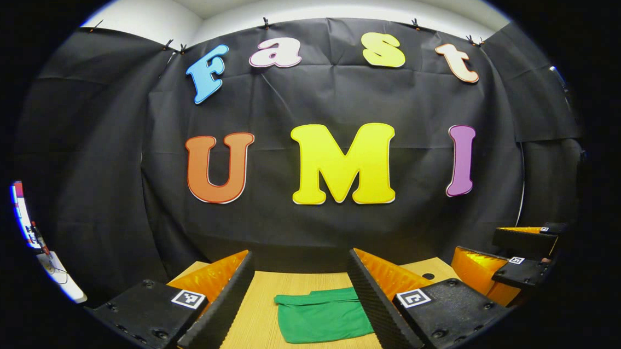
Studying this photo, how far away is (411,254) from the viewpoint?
0.504m

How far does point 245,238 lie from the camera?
497 millimetres

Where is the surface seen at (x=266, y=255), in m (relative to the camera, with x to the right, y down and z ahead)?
(-0.140, 0.300, 0.504)

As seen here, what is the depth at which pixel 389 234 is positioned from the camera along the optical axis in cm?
49.8

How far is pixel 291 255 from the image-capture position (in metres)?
0.507

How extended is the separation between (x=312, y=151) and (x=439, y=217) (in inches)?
20.59

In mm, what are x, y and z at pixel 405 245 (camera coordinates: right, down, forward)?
(333, 278, 499)

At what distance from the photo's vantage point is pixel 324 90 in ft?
1.496

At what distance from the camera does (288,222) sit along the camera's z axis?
19.62 inches

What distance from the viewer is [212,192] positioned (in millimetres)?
494

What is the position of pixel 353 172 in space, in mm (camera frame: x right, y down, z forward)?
(122, -8, 484)

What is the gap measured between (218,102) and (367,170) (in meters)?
0.534

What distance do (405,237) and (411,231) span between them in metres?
0.031

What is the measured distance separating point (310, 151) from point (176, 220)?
55.9 centimetres

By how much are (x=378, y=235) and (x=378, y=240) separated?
0.075 ft

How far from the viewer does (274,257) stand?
50.4 centimetres

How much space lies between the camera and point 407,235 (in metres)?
0.496

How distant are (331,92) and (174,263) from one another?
3.091 feet
